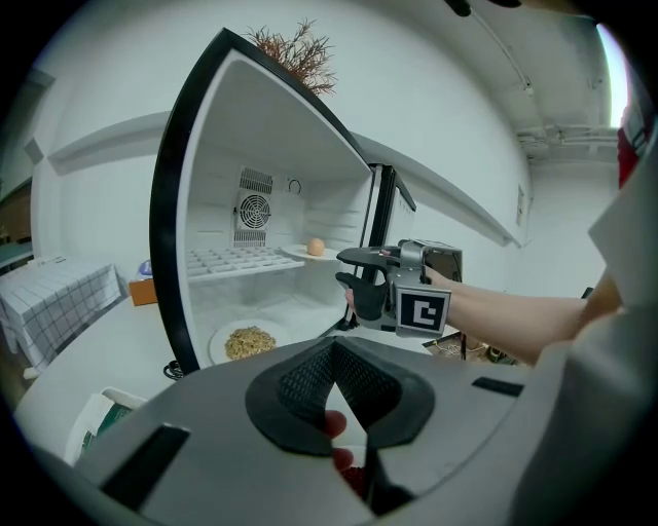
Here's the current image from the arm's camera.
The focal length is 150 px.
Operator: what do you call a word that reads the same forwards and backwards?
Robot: A palindrome
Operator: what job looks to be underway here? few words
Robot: Loading or unloading a small fridge
Operator: Which of the round orange food at pixel x=315, y=246 or the spot at x=378, y=223 is the shorter distance from the camera? Reply in plain English.
Robot: Closer: the round orange food at pixel x=315, y=246
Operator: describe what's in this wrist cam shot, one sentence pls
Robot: A gripper faces an open mini fridge holding an egg on a small plate and a plate of noodle-like food, while another hand-held gripper with a black and white marker reaches in from the right.
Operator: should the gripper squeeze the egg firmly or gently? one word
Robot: Gently
Operator: Quick check: how far is the spot at x=444, y=263 from the round orange food at pixel x=315, y=246? Reply in plain English.
Robot: Estimated: 25.0 centimeters.
